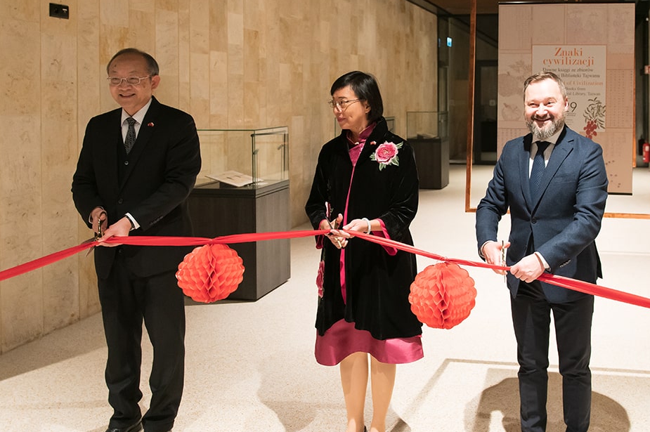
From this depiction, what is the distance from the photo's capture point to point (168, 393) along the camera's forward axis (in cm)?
381

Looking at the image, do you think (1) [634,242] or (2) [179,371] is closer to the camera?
(2) [179,371]

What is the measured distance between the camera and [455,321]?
124 inches

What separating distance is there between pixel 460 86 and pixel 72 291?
17421mm

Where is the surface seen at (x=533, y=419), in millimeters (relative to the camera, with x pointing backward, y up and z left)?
(-3592, -878, -903)

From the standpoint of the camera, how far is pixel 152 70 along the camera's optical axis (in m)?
3.73

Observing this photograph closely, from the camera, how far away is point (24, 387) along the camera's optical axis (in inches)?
191

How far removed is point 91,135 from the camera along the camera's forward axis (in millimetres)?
3785

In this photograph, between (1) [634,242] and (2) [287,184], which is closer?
(2) [287,184]

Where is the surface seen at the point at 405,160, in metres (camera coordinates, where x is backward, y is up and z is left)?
(-3.54, 0.24, -0.34)

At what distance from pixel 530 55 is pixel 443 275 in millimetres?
4751

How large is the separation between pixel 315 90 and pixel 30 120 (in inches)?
267

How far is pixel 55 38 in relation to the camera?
19.6 ft

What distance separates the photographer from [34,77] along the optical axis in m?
5.77

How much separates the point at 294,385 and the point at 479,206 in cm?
178

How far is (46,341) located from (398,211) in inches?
131

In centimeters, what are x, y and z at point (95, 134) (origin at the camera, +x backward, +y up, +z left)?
(-377, 37, 104)

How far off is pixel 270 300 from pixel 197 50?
9.34 feet

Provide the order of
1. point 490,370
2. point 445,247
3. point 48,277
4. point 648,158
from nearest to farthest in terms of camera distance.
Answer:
point 490,370, point 48,277, point 445,247, point 648,158

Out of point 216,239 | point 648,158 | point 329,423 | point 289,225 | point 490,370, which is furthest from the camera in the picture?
point 648,158

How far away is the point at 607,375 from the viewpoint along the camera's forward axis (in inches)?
196

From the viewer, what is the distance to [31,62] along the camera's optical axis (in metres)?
5.73
